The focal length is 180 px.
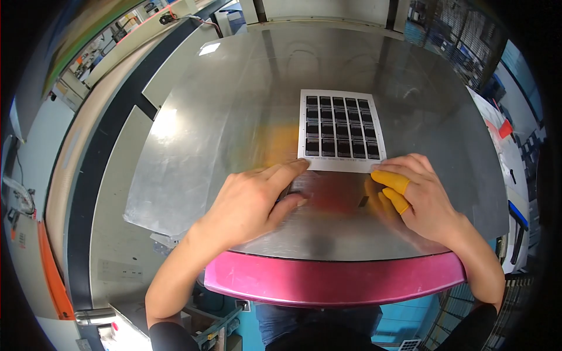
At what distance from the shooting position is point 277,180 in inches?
7.99

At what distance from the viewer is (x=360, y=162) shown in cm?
26.0

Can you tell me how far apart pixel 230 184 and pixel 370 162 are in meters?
0.214

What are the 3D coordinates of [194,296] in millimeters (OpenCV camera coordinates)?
(-586, 814, 998)

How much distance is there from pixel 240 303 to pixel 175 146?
1.042m

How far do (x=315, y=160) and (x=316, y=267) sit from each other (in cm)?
15.9

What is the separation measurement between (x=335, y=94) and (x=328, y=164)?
0.162 meters

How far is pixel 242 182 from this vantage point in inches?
8.22

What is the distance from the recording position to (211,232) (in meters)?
0.201

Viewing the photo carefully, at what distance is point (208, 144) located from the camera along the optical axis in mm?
317

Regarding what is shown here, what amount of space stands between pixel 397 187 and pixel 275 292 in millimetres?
214

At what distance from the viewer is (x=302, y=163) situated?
23.0 centimetres

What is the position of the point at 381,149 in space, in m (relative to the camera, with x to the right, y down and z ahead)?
(0.176, -0.057, 0.260)

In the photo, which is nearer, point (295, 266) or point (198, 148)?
point (295, 266)

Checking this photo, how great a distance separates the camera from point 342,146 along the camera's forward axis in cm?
27.4

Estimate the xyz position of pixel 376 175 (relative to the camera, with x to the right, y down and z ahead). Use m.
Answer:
(0.142, -0.010, 0.225)

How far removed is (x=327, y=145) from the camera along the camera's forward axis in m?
0.279

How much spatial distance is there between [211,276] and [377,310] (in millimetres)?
503

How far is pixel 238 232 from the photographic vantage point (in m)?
0.201
